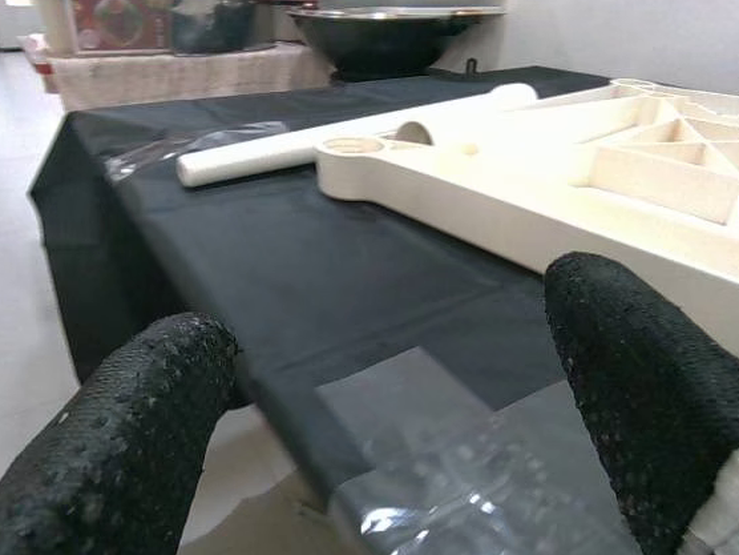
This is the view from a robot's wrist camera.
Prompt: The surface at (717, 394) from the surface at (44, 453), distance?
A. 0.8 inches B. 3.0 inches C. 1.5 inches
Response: B. 3.0 inches

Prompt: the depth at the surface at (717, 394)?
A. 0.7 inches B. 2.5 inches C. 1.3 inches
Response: B. 2.5 inches

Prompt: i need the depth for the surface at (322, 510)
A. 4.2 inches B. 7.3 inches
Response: B. 7.3 inches

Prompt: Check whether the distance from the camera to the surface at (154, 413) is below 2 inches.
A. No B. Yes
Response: A. No

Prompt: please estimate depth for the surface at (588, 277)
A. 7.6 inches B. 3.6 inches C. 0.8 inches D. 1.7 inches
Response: B. 3.6 inches

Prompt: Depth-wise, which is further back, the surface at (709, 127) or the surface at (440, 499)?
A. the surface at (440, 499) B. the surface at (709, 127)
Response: B. the surface at (709, 127)

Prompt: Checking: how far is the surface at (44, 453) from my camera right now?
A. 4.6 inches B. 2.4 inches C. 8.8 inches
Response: B. 2.4 inches

